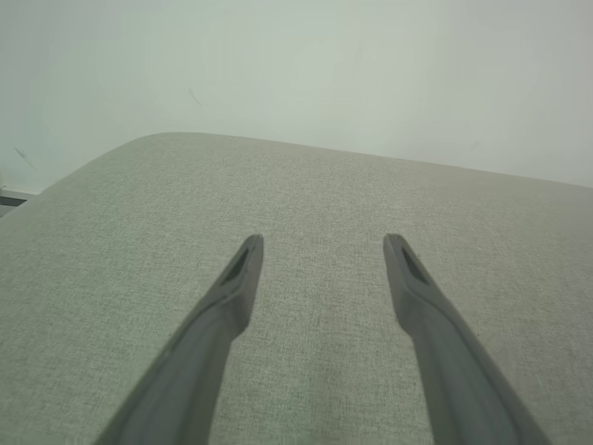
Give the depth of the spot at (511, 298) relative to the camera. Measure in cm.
21.6 cm
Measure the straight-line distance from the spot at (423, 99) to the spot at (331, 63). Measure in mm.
191 mm
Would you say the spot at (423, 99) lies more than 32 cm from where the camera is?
Yes
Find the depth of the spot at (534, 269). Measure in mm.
242 mm
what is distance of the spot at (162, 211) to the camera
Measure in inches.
11.5 in
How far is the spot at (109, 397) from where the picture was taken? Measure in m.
0.164 m
